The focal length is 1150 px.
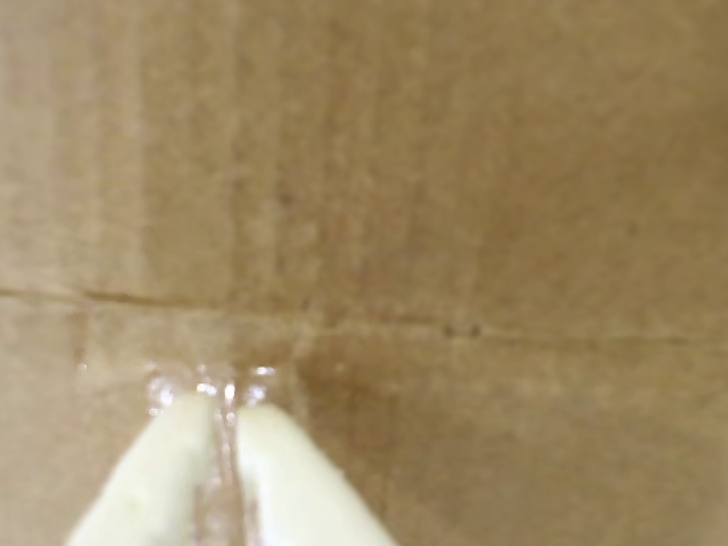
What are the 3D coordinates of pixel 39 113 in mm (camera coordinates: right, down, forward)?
(-26, -13, 93)

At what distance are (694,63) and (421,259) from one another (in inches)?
1.11

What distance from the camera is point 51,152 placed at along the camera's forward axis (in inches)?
3.68

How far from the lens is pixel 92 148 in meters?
0.09

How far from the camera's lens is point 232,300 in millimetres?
98

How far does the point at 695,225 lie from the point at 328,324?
1.31 inches

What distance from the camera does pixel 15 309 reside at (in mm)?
97

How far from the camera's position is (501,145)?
96mm

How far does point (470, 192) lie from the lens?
97 millimetres

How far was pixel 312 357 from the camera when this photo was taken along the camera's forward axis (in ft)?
0.33

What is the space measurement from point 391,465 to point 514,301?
0.02 meters

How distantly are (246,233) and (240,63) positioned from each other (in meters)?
0.01

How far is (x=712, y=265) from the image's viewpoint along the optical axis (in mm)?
100

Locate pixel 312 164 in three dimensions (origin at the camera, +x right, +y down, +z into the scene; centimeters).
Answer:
(-0.4, -0.9, 9.5)

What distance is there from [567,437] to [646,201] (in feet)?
0.08

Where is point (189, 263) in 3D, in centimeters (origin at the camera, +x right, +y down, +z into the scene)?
(-1.5, -0.1, 9.7)

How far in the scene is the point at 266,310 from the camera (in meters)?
0.10
